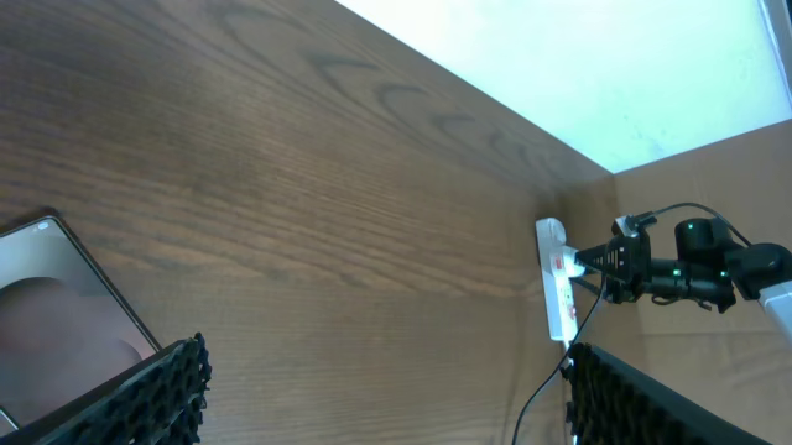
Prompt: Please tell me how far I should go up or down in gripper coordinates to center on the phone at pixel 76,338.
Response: 10.6 cm down

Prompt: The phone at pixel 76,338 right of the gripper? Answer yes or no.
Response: no

